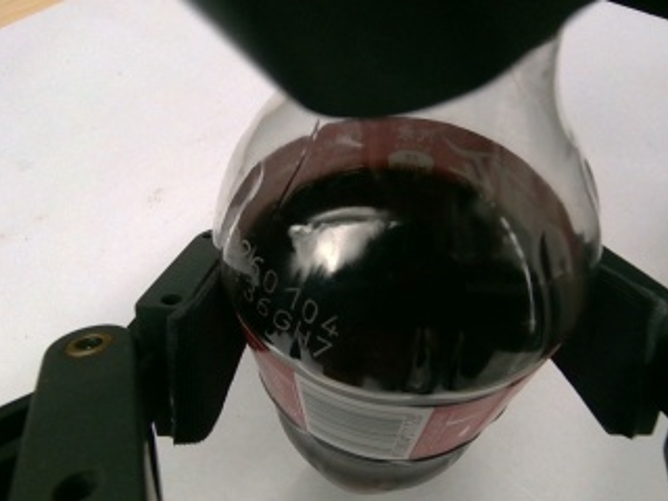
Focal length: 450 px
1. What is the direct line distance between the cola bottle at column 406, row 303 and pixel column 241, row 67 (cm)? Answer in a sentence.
Taking depth into account, the cola bottle at column 406, row 303 and pixel column 241, row 67 are 29.7 cm apart.
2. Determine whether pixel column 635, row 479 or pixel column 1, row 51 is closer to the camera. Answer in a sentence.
Between pixel column 635, row 479 and pixel column 1, row 51, the one more in the foreground is pixel column 635, row 479.
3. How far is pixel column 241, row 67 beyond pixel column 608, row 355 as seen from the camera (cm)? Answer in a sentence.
The range offset of pixel column 241, row 67 beyond pixel column 608, row 355 is 23.9 cm.
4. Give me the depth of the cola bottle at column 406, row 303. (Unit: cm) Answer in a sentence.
The distance from the camera to the cola bottle at column 406, row 303 is 6.4 cm.
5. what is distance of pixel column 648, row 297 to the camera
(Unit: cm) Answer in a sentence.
The camera is separated from pixel column 648, row 297 by 7.2 cm.
